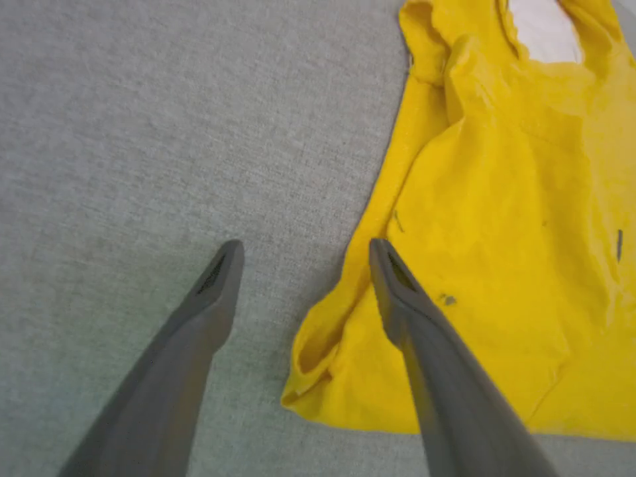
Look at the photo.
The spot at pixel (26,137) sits 93 mm from the camera.
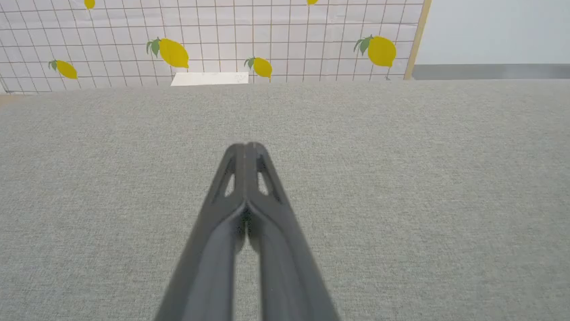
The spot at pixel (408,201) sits 284 mm from the camera.
